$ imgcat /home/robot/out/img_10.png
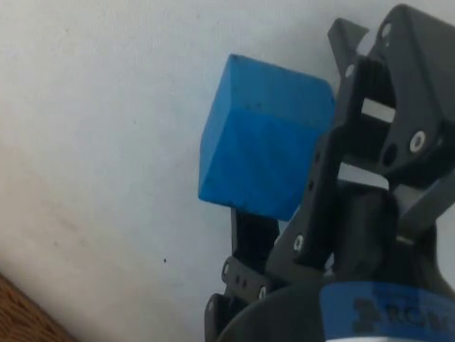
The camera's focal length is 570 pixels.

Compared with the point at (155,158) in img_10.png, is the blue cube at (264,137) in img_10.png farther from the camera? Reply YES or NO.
NO

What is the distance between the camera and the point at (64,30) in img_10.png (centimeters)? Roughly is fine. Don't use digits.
Twenty-five centimetres

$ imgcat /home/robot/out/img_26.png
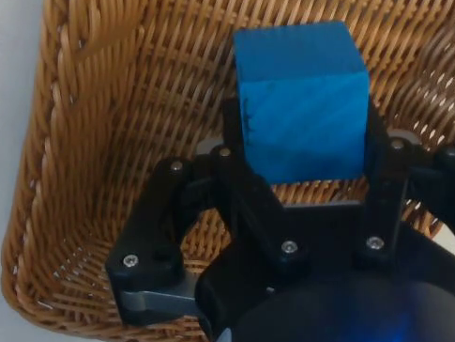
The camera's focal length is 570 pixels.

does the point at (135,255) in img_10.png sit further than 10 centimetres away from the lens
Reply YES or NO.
YES

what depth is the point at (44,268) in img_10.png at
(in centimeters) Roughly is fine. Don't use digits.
Thirty-four centimetres

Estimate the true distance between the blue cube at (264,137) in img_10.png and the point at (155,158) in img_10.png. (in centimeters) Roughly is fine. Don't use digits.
Eight centimetres

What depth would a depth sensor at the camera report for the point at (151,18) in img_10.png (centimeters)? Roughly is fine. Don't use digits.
Twenty-five centimetres

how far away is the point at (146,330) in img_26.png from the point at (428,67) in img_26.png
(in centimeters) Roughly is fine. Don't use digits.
Twenty centimetres

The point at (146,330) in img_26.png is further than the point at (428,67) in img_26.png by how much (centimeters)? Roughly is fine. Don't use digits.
Five centimetres

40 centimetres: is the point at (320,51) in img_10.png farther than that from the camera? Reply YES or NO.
NO

